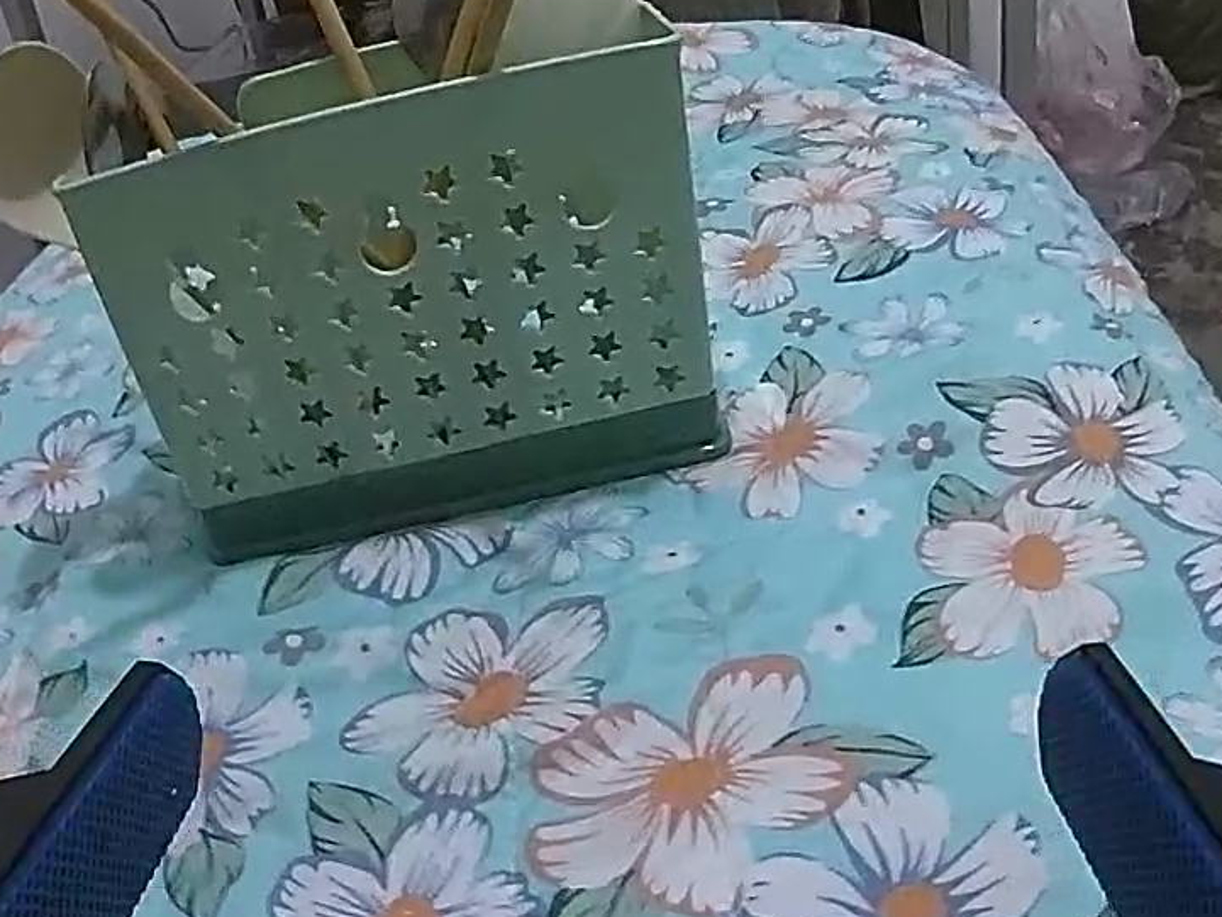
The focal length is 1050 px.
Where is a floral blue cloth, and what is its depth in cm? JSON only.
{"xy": [627, 907], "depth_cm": 21.5}
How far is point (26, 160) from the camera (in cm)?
27.8
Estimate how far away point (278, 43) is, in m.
1.297
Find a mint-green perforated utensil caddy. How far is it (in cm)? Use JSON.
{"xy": [421, 304], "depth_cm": 30.5}
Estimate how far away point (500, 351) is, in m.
0.319
